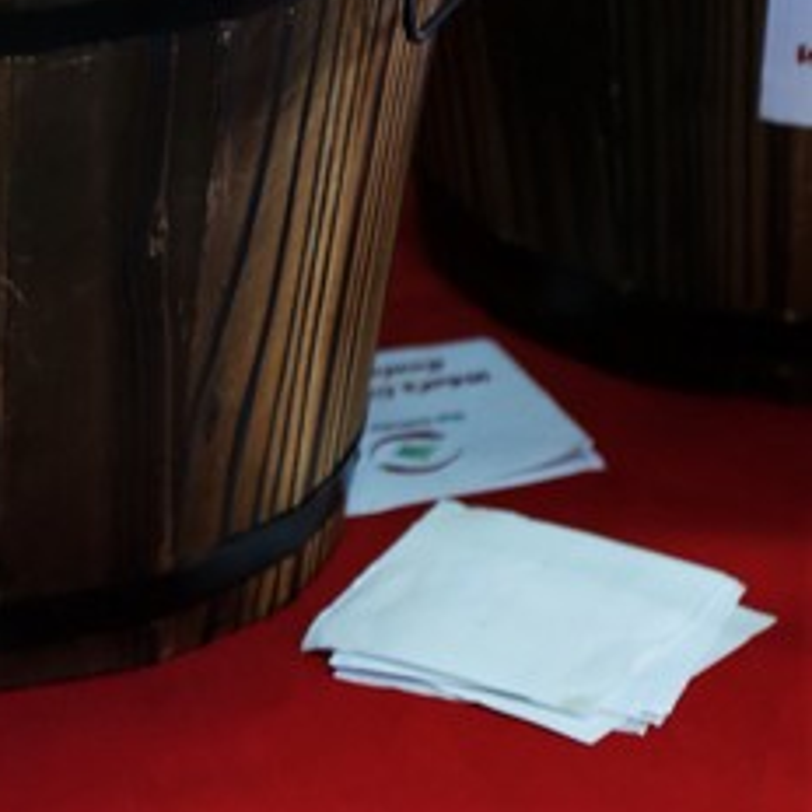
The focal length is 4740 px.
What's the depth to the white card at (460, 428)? Maybe 45.1 inches.
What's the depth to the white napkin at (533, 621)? Maybe 41.7 inches.
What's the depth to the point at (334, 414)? Maybe 42.6 inches.
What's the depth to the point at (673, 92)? Maybe 45.5 inches.
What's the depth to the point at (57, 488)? Maybe 40.8 inches.
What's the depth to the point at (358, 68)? Maybe 40.7 inches.
